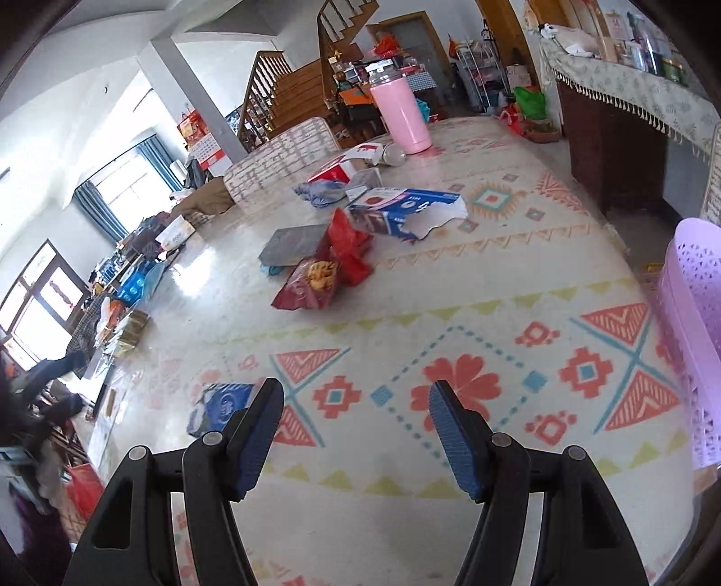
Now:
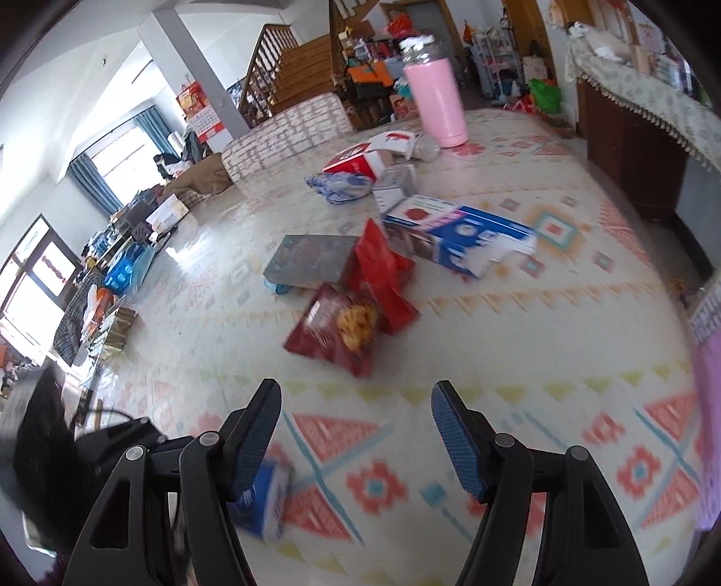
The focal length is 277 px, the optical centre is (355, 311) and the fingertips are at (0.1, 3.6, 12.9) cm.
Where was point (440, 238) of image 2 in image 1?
[386, 212]
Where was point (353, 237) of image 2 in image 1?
[326, 224]
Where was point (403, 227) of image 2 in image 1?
[362, 211]
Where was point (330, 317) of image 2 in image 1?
[303, 271]
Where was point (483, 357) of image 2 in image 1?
[422, 292]
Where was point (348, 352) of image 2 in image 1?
[315, 294]
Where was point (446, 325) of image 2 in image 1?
[394, 275]
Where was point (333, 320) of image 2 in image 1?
[305, 273]
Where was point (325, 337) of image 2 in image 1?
[300, 287]
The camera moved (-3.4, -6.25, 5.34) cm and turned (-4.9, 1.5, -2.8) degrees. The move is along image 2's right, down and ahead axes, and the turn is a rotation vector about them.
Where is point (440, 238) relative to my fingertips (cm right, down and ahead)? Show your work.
Same point in image 1: (386, 212)
Lens distortion: small
Corrected for the turn = (386, 212) rotated by (4.9, -1.5, 2.8) degrees = (385, 186)
Disparity in x = 385 − 440 = -55 px
Pixels from centre = 385 − 355 = 30 px
Depth = (focal length × move right − pixels from centre × move ahead) / disparity = (277 × (-3.4) − 30 × 5.34) / (-55) = (-941.8 − 160.2) / (-55) = -1102 / (-55) = 20.0 cm
Right of the camera ≈ 6.5 cm
Down from the camera ≈ -5.6 cm
From the fingertips = (right, down, depth) − fingertips = (6.5, -5.6, 20.0) − (0.1, 3.6, 12.9) = (6.4, -9.2, 7.1) cm
Is that point where the fingertips would close? no
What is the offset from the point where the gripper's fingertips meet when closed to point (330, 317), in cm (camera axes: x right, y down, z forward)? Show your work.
Same point in image 1: (303, 271)
Lens distortion: small
Corrected for the turn = (303, 271) rotated by (4.9, -1.5, 2.8) degrees = (297, 243)
Disparity in y = 243 − 317 = -74 px
Pixels from centre = 243 − 311 = -68 px
Depth = (focal length × move down − pixels from centre × move ahead) / disparity = (277 × (-6.25) − (-68) × 5.34) / (-74) = (-1731.25 − (-363.12)) / (-74) = -1368.13 / (-74) = 18.5 cm
Right of the camera = (x − centre x) × depth / focal length = (330 − 355) × 18.5 / 277 = -1.7 cm
Down from the camera = (y − centre y) × depth / focal length = (317 − 311) × 18.5 / 277 = 0.4 cm
From the fingertips = (right, down, depth) − fingertips = (-1.7, 0.4, 18.5) − (0.1, 3.6, 12.9) = (-1.8, -3.2, 5.6) cm
Is that point where the fingertips would close? no
